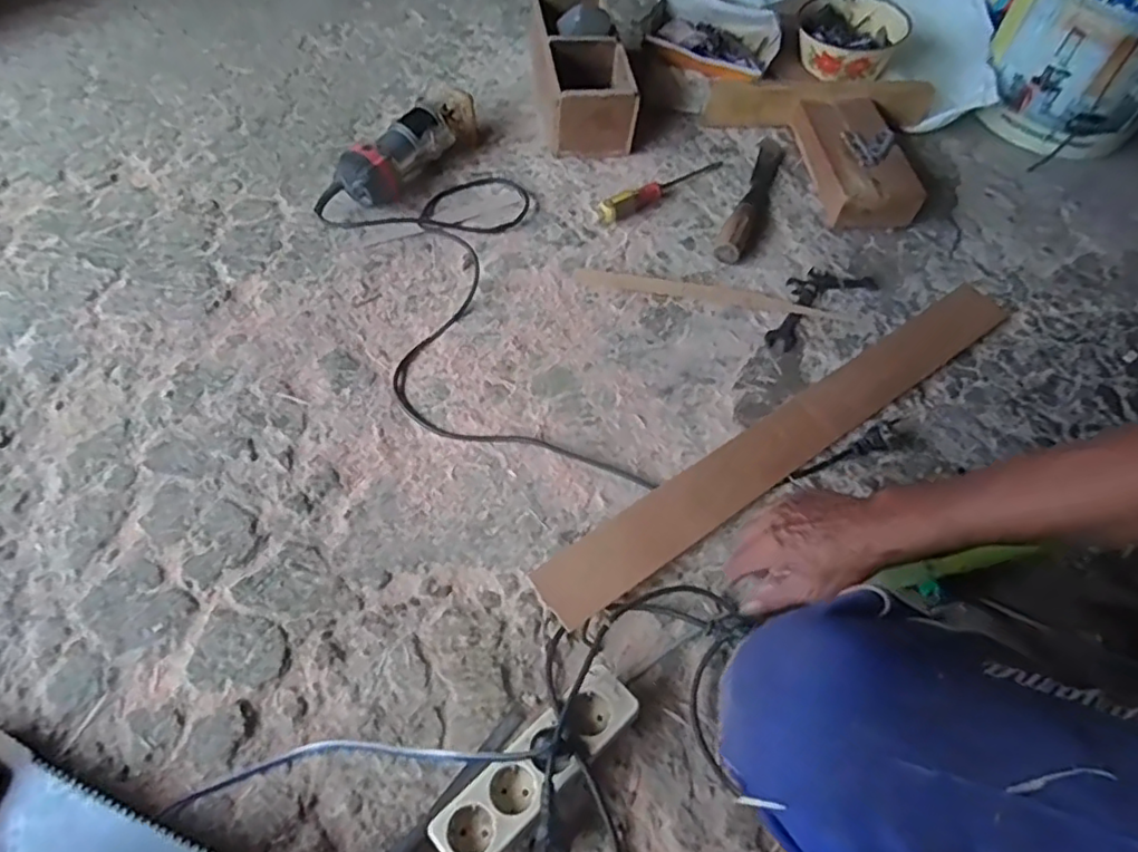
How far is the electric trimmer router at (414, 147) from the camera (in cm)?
99.8
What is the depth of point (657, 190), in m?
0.99
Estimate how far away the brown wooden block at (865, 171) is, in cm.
102.8
